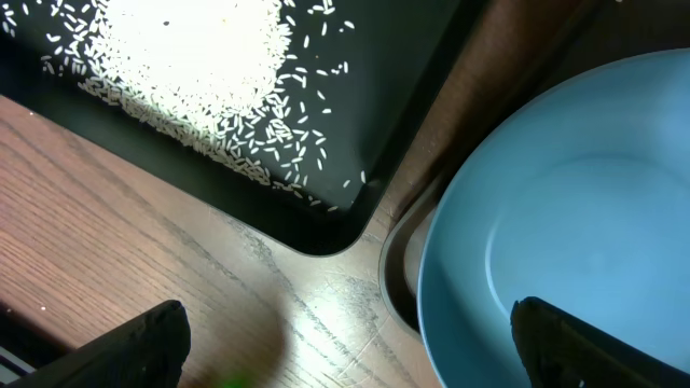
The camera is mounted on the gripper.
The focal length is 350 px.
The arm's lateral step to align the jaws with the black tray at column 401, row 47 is 29 mm right.
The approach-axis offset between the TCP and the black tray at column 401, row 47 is 129 mm.
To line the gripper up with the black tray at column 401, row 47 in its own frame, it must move 61 mm up.
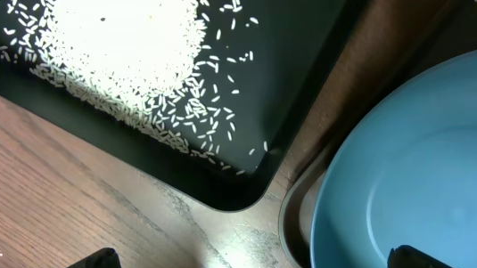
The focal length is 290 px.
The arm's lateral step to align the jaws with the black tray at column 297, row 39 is 29 mm right.
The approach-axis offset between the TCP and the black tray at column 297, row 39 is 129 mm.
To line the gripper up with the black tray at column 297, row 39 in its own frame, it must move 61 mm up.
